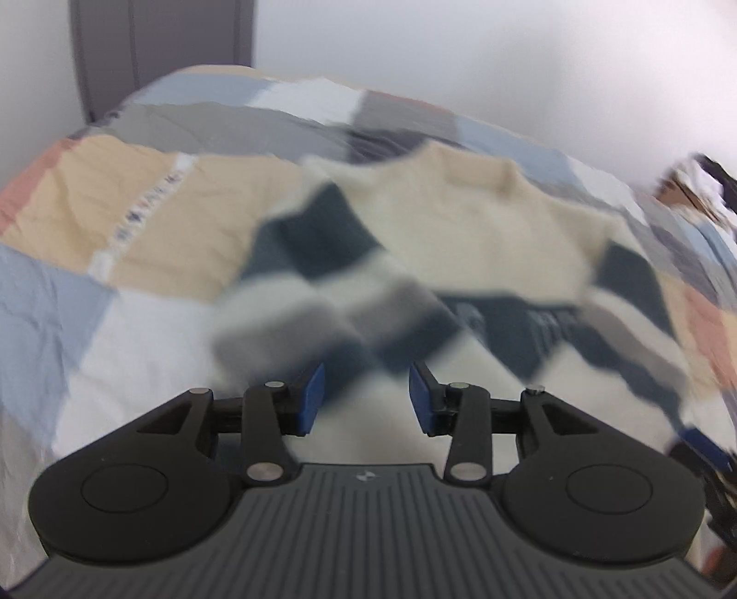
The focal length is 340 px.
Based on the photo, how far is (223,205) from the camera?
0.340 m

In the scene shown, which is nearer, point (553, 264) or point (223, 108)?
point (553, 264)

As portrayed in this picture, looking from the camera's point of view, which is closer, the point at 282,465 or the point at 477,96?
the point at 282,465

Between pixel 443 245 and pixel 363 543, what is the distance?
1.009ft

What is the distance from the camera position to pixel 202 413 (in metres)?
0.080

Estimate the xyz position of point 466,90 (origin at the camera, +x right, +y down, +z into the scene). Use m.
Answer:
(0.303, -0.622, 0.916)

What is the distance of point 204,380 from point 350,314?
117 mm

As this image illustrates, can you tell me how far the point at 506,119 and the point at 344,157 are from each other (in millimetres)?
799

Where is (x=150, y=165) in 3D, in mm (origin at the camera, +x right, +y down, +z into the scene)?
(-287, -166, 368)

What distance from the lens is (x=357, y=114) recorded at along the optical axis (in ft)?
1.717

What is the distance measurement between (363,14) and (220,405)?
1089 mm

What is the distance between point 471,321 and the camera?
10.95 inches

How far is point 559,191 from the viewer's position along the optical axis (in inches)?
19.36

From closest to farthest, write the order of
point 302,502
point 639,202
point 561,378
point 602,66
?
point 302,502 < point 561,378 < point 639,202 < point 602,66

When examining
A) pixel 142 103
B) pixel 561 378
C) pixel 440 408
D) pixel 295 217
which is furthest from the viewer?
pixel 142 103

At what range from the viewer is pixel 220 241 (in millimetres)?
306

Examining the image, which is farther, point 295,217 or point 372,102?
point 372,102

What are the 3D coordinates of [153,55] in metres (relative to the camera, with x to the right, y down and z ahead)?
(-0.810, -0.883, 0.882)

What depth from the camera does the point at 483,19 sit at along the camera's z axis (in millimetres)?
725

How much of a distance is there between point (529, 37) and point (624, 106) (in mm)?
407

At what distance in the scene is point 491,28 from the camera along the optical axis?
74.0cm

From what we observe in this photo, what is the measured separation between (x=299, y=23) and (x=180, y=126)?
2.255ft

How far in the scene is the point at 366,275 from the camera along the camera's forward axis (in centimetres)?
27.4
